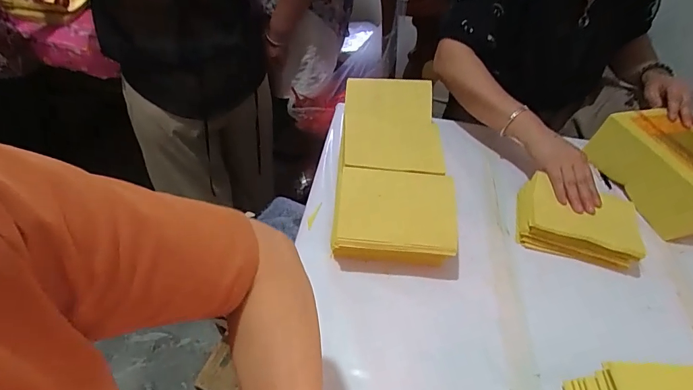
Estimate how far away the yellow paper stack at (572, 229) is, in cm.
62.8
